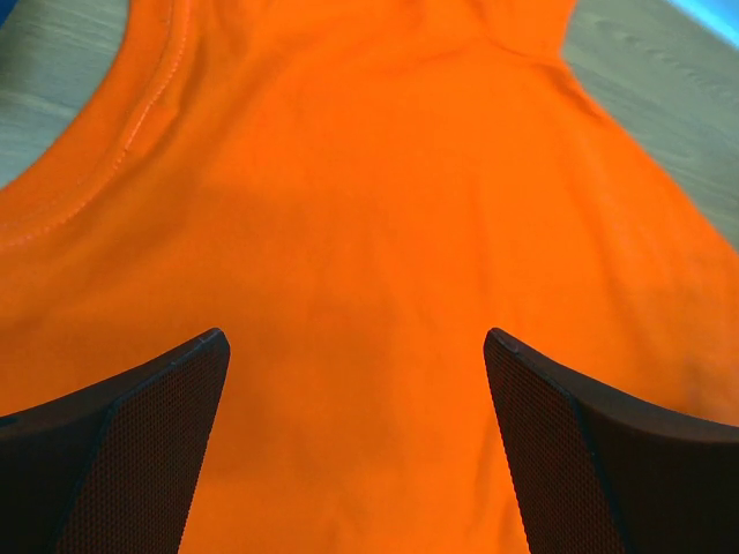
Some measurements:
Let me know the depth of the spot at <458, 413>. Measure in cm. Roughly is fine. 29
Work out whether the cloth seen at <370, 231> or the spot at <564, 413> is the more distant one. cloth seen at <370, 231>
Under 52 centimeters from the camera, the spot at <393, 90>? yes
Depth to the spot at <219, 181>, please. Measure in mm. 233
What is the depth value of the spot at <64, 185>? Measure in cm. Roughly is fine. 20
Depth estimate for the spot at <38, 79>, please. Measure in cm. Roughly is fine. 20
